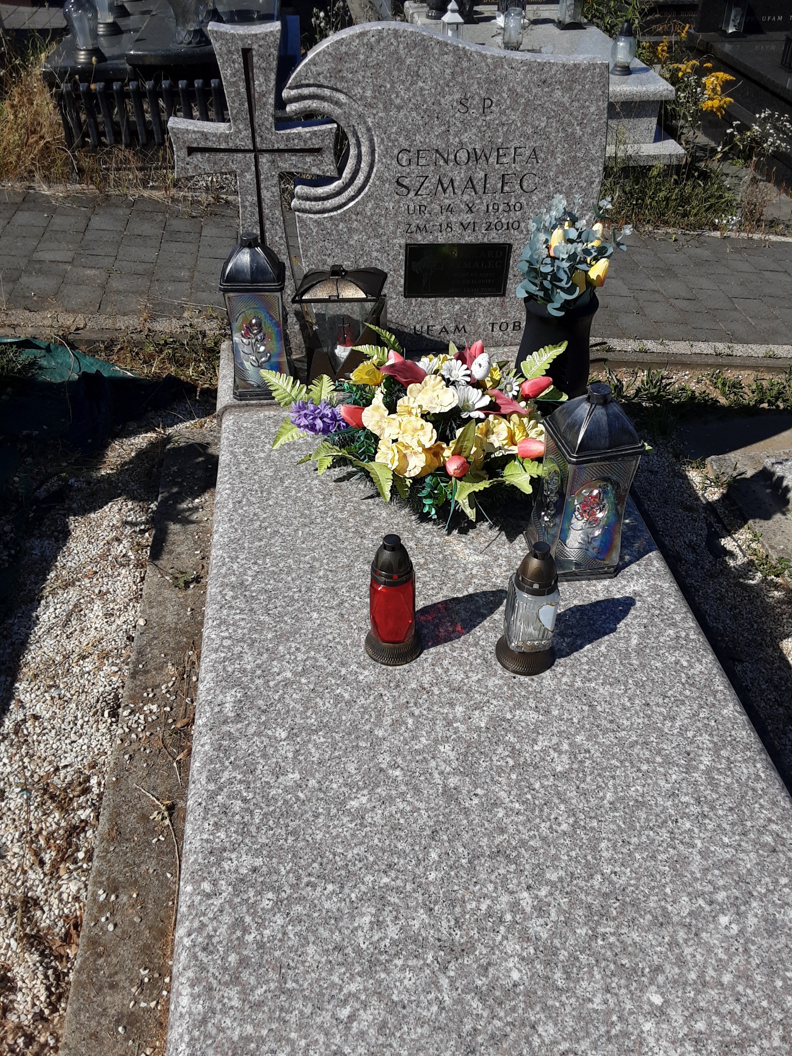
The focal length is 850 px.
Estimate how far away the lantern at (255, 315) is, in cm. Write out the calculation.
Endpoints: (249, 231), (258, 399)
Real span ≈ 36.7 cm
Span in pixels = √((258 − 249)² + (399 − 231)²) = 168 px
Depth = focal length × real span ÷ span in pixels = 850 × 36.7 ÷ 168 = 185.7 cm
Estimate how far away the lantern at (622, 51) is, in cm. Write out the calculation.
Endpoints: (626, 20), (621, 75)
Real span ≈ 30.7 cm
Span in pixels = √((626 − 621)² + (75 − 20)²) = 55 px
Depth = focal length × real span ÷ span in pixels = 850 × 30.7 ÷ 55 = 474.5 cm
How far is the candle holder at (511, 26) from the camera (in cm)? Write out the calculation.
Endpoints: (514, 7), (511, 50)
Real span ≈ 25.5 cm
Span in pixels = √((514 − 511)² + (50 − 7)²) = 43 px
Depth = focal length × real span ÷ span in pixels = 850 × 25.5 ÷ 43 = 504.1 cm
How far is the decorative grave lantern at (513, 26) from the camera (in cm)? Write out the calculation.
Endpoints: (515, 7), (511, 50)
Real span ≈ 25.6 cm
Span in pixels = √((515 − 511)² + (50 − 7)²) = 43 px
Depth = focal length × real span ÷ span in pixels = 850 × 25.6 ÷ 43 = 506.0 cm
